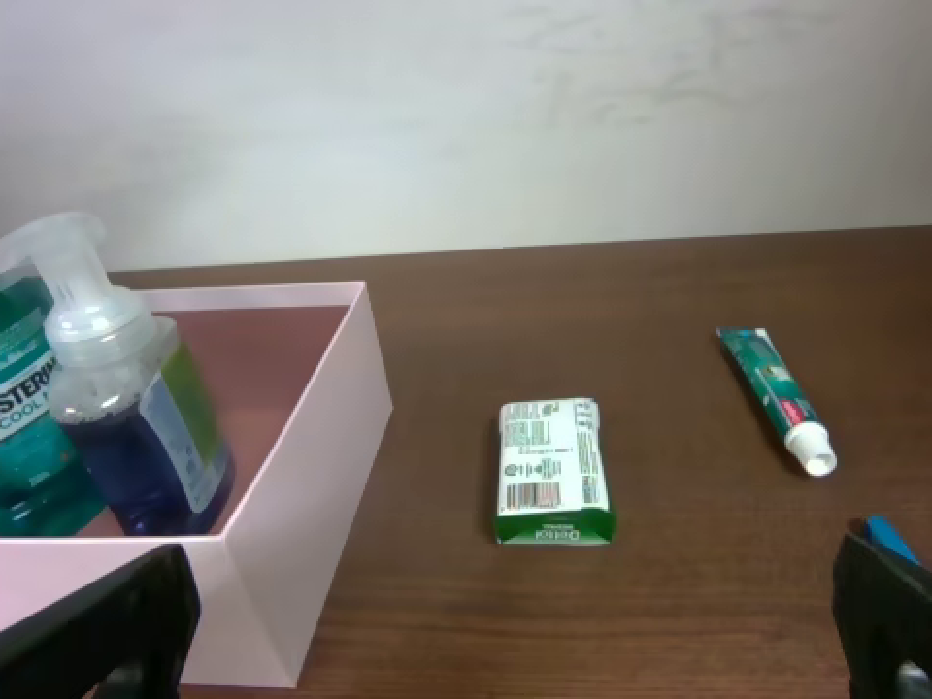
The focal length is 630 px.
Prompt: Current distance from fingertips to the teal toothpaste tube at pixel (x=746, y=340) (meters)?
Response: 0.368 m

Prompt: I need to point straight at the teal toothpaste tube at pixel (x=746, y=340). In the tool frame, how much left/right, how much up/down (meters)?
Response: 0.164 m right, 0.099 m down

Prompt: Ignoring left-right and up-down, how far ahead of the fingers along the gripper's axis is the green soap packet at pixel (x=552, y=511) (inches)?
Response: 6.4 in

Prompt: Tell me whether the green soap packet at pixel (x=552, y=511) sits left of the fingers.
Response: Nope

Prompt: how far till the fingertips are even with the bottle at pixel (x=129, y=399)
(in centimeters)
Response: 19.6 cm

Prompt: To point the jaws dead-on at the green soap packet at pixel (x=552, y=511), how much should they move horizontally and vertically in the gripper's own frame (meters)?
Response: 0.024 m right, 0.119 m down

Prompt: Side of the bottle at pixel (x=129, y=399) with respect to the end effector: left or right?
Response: Left

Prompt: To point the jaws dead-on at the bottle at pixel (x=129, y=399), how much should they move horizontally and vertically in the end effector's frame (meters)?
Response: 0.182 m left, 0.079 m down

